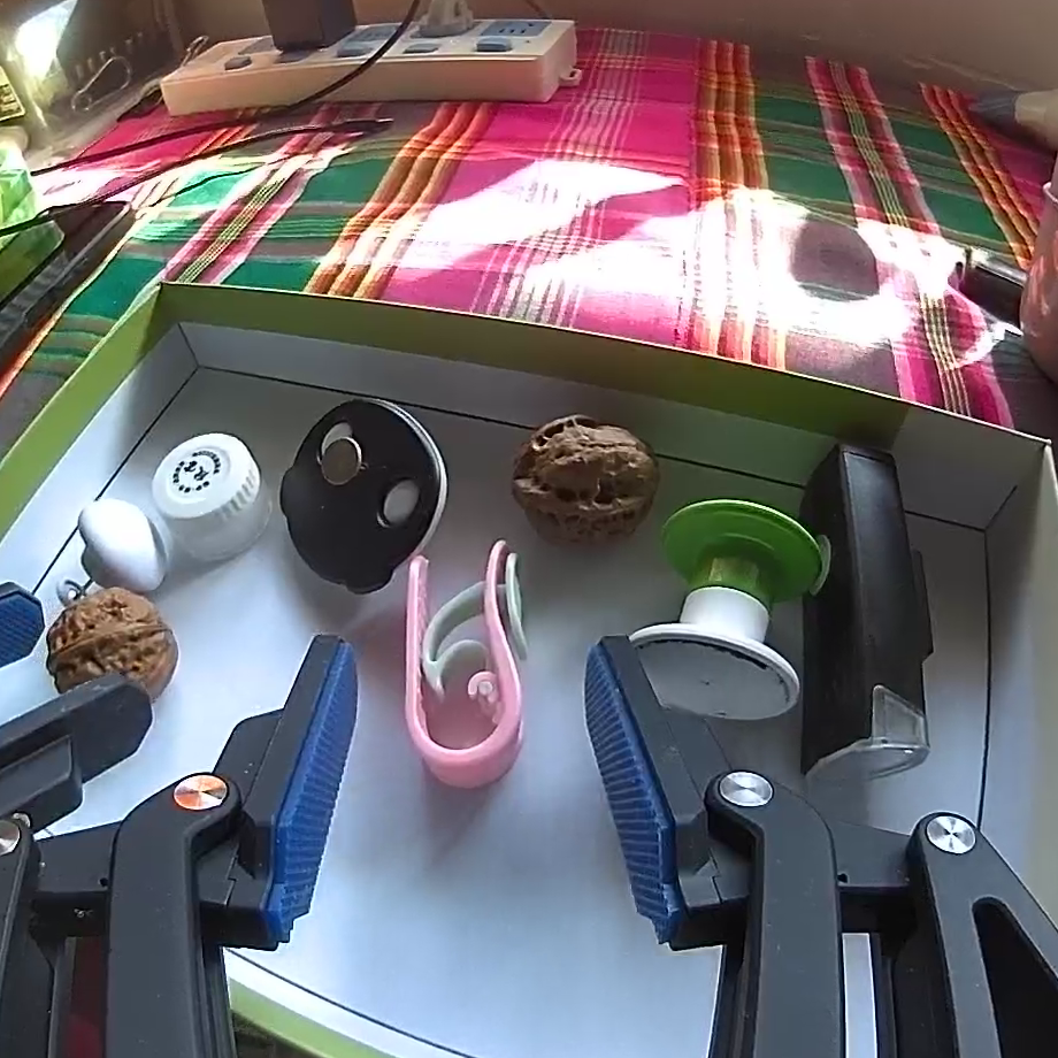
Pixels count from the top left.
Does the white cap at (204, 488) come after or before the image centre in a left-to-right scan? before
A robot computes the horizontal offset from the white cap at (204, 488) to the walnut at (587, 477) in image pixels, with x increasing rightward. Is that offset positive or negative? positive
